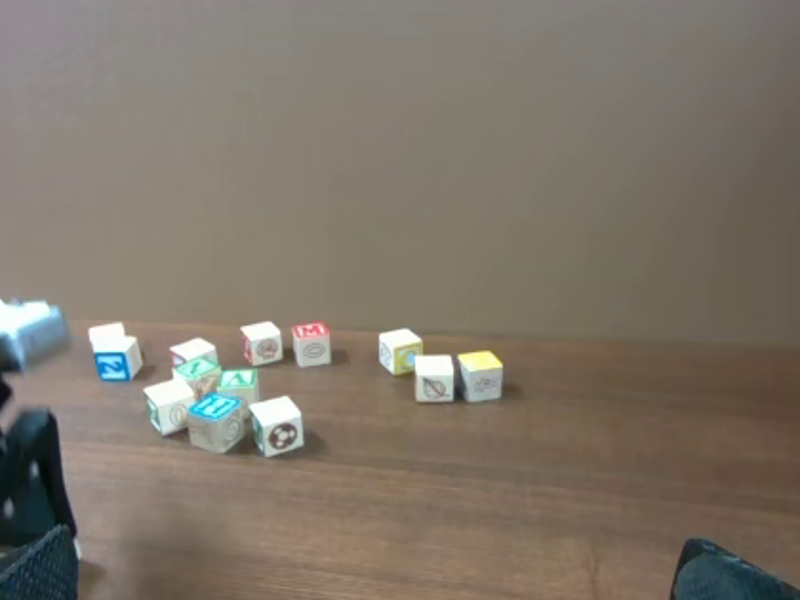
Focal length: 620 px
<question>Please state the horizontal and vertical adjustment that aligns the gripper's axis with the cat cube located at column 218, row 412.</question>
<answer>115 mm left, then 161 mm down.</answer>
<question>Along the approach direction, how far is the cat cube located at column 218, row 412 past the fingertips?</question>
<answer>Around 313 mm.</answer>
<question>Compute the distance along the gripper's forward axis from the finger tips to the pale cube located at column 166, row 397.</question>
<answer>Around 335 mm.</answer>
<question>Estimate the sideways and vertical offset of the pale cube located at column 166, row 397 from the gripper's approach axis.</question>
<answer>160 mm left, then 161 mm down.</answer>
